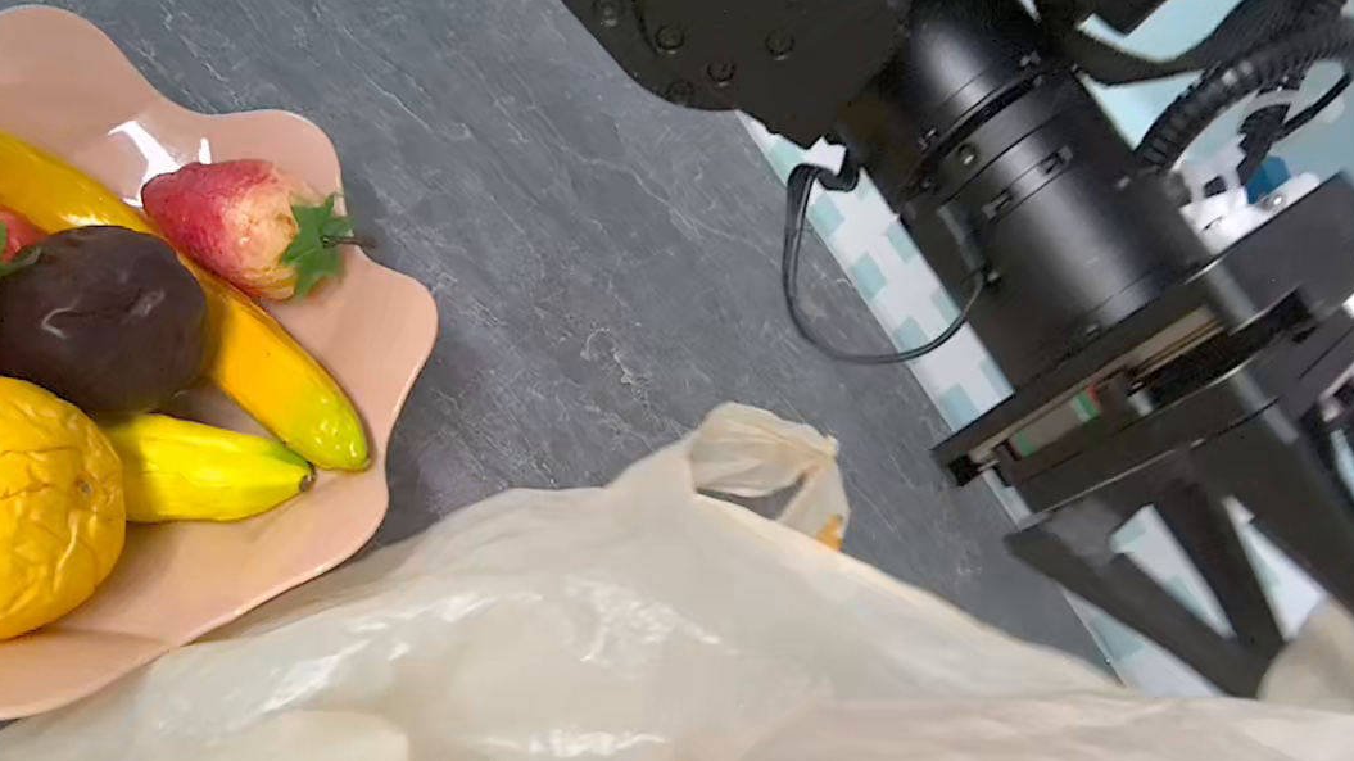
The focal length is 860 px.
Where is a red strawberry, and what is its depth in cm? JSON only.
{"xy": [234, 214], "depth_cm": 31.6}
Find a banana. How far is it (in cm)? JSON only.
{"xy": [199, 471], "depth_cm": 29.7}
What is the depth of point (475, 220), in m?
0.487
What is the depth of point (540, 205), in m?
0.521
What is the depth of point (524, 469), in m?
0.414
